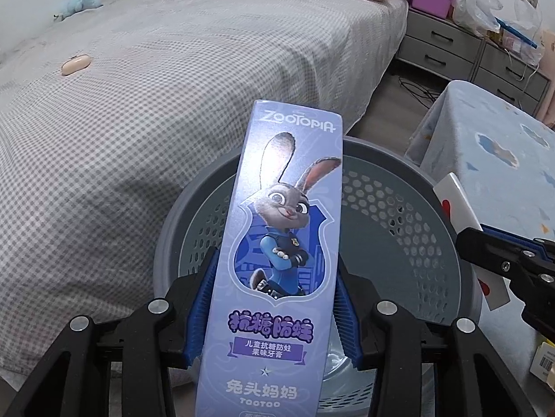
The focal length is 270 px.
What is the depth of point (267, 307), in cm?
8.7
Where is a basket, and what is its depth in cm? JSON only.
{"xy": [397, 239], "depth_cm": 29.0}
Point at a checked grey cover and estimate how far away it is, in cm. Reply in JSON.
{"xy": [60, 177], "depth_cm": 17.1}
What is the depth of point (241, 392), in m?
0.074
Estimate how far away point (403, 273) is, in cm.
28.0
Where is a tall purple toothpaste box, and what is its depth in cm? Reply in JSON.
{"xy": [264, 353], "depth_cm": 8.1}
